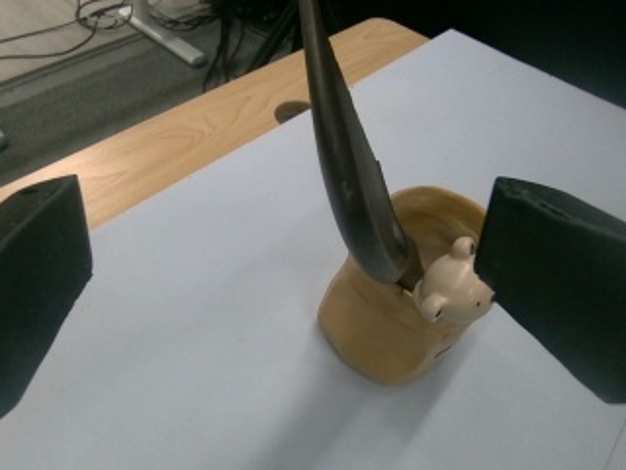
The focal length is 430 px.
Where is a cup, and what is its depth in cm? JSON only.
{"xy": [390, 324], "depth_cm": 19.6}
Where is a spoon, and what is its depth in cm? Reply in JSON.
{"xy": [351, 187], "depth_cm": 7.2}
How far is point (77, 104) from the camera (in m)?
1.405
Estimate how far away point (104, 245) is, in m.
0.280
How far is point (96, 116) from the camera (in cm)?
137.5
